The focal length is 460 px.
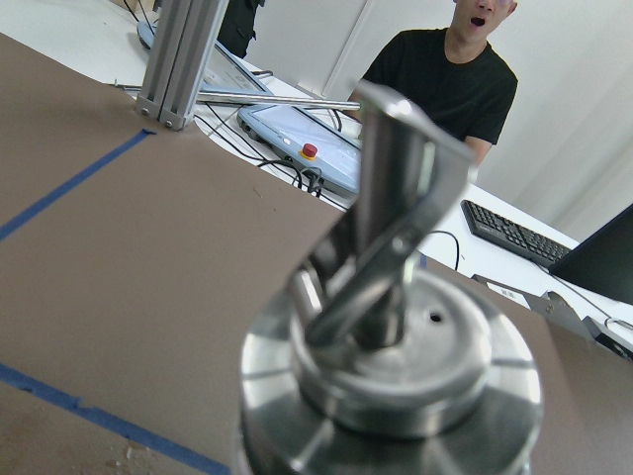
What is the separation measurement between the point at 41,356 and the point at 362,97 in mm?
294

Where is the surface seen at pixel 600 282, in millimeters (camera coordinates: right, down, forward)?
(462, 76, 741)

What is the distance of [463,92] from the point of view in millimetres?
1327

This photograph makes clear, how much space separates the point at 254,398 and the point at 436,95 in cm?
133.2

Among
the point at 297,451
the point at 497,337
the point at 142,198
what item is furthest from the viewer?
the point at 142,198

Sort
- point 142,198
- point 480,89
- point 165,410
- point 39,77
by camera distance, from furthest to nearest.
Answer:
1. point 480,89
2. point 39,77
3. point 142,198
4. point 165,410

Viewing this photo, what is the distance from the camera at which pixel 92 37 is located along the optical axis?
0.893 meters

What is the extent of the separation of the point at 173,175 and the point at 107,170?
0.072 metres

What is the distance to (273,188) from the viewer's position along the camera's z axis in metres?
0.603

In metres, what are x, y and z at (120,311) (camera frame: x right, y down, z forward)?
(-0.156, 0.060, 0.363)

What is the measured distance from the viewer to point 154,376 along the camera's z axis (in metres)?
0.335

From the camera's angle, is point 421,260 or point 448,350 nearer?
point 448,350

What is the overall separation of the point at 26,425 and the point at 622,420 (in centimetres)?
63.3

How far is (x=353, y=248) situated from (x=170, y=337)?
0.264 meters

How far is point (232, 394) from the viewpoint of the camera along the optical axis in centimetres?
35.3

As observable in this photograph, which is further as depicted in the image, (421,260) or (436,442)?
(421,260)

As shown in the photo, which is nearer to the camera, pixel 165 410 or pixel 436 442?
pixel 436 442

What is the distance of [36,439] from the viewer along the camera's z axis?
27.1cm

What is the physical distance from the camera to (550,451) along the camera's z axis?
0.460 m

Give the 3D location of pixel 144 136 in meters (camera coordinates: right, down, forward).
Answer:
(-0.212, -0.123, 0.564)

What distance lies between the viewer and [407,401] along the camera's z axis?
0.134 meters

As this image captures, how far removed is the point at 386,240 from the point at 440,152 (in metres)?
0.030

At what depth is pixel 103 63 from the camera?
0.832 metres
